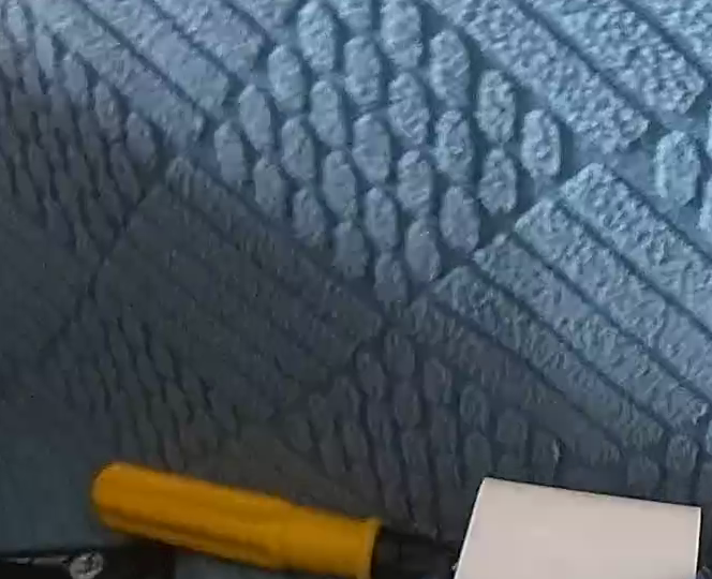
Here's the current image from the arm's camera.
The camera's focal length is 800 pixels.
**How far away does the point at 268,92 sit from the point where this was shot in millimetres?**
The point at 268,92 sits about 160 mm away.

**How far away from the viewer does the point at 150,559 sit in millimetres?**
About 240 mm.

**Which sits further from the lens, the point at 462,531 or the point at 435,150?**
The point at 462,531, I'd say.

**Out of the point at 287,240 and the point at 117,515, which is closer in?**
Closer: the point at 287,240

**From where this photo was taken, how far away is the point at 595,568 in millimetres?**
Estimated at 121 mm.

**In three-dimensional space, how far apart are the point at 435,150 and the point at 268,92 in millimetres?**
It comes to 37 mm.

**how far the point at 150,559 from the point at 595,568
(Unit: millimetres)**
Just about 165 mm.

